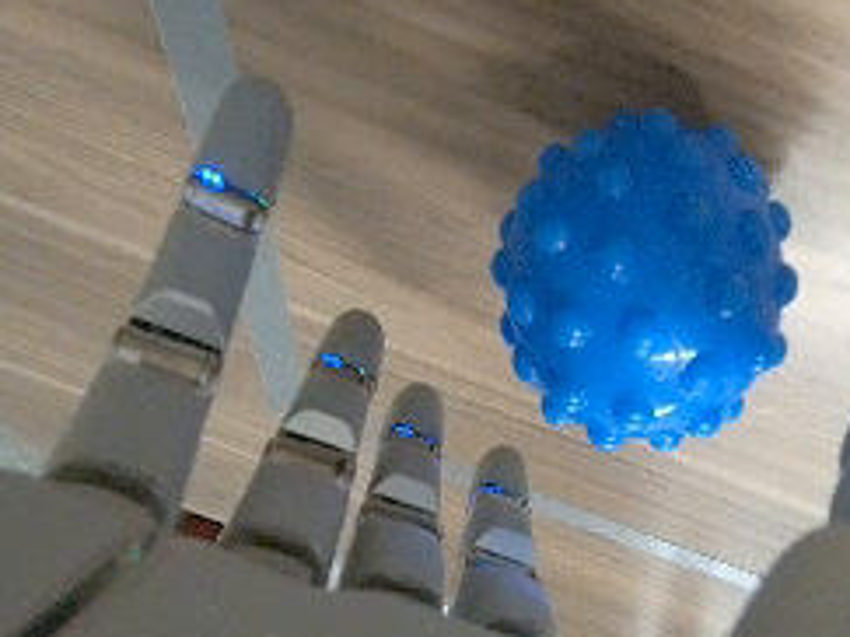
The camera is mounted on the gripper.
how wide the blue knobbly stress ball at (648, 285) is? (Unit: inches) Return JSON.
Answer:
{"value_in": 2.1}
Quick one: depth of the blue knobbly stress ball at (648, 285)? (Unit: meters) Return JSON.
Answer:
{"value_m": 0.128}
